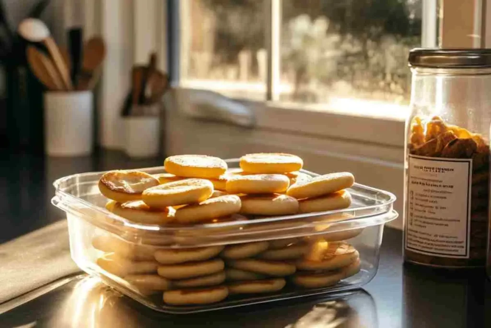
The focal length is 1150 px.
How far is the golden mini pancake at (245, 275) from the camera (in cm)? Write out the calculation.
Edge pixels: (225, 276), (265, 276)
True size across the view: about 3.7 cm
Size in pixels = 265 - 225 = 40 px
Depth = focal length * true size / size in pixels = 1150 * 3.7 / 40 = 106.4 cm
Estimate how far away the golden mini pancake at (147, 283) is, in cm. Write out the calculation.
Edge pixels: (125, 278), (170, 281)
True size across the view: about 4.2 cm
Size in pixels = sqrt((170 - 125)^2 + (281 - 278)^2) = 45 px
Depth = focal length * true size / size in pixels = 1150 * 4.2 / 45 = 107.3 cm
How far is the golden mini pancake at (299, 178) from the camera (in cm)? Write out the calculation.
Edge pixels: (289, 183), (312, 175)
True size across the view: about 2.4 cm
Size in pixels = sqrt((312 - 289)^2 + (183 - 175)^2) = 24 px
Depth = focal length * true size / size in pixels = 1150 * 2.4 / 24 = 115.0 cm
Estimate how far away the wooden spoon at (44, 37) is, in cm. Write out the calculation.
Edge pixels: (18, 24), (71, 88)
True size across the view: about 15.0 cm
Size in pixels = sqrt((71 - 18)^2 + (88 - 24)^2) = 83 px
Depth = focal length * true size / size in pixels = 1150 * 15.0 / 83 = 207.8 cm
